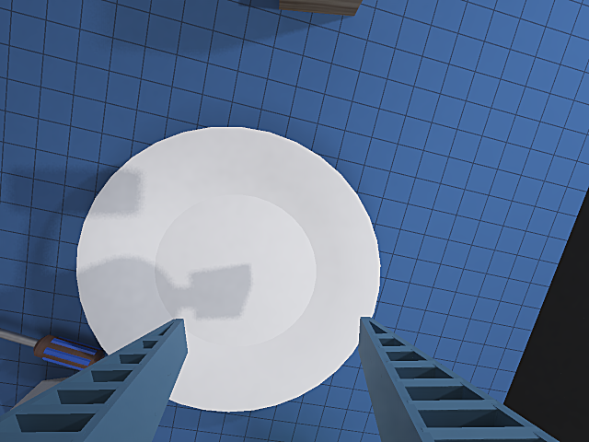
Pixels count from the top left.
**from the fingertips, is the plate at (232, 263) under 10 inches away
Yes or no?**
Yes.

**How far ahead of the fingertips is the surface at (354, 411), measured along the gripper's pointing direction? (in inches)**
4.3 inches.

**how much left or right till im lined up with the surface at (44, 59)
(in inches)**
6.8 inches to the left.

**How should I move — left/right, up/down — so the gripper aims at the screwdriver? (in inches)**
7.1 inches to the left, 3.2 inches down.

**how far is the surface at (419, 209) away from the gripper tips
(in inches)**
7.1 inches.

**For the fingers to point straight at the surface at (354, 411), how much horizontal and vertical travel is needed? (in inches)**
2.7 inches to the right, 6.8 inches down.

